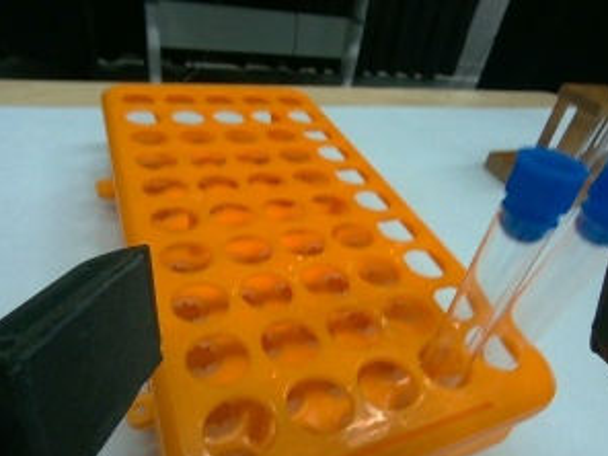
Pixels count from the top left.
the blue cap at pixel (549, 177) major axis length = 1 inch
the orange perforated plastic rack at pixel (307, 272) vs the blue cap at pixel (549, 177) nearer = the blue cap
